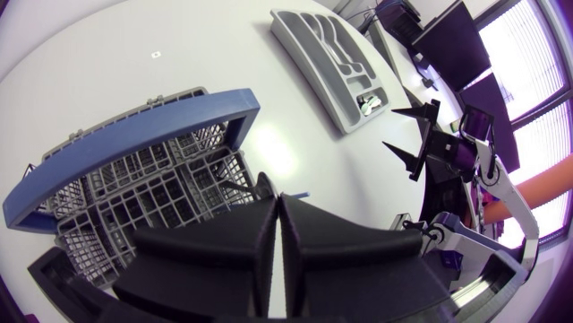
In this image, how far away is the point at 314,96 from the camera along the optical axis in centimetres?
45.5

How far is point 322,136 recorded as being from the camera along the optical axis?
0.423 metres

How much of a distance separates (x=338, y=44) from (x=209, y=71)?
1.479 feet

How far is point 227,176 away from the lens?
0.198 metres

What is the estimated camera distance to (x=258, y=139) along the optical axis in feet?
1.164

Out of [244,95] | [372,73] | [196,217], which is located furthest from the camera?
[372,73]

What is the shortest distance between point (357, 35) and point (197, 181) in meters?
0.844

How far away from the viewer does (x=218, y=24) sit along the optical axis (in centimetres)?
41.1

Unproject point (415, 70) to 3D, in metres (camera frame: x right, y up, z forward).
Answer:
(0.853, 0.468, 0.981)

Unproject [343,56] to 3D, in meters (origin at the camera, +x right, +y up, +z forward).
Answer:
(0.199, 0.272, 0.555)

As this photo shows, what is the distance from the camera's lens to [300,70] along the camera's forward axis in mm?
462

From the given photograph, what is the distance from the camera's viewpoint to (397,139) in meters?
0.564

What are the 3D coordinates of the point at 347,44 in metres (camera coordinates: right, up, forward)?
(0.231, 0.336, 0.584)

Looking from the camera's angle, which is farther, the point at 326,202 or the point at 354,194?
the point at 354,194

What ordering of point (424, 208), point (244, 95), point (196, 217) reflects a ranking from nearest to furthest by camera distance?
point (244, 95), point (196, 217), point (424, 208)

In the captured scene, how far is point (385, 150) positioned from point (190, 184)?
51.2 centimetres

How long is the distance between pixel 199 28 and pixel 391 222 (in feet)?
2.186

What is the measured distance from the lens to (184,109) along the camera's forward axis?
0.313ft

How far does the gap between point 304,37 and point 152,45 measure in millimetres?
376

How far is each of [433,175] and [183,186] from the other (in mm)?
2392

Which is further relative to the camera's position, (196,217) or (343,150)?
(343,150)

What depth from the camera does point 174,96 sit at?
0.625ft

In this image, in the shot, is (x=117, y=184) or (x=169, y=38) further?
(x=169, y=38)
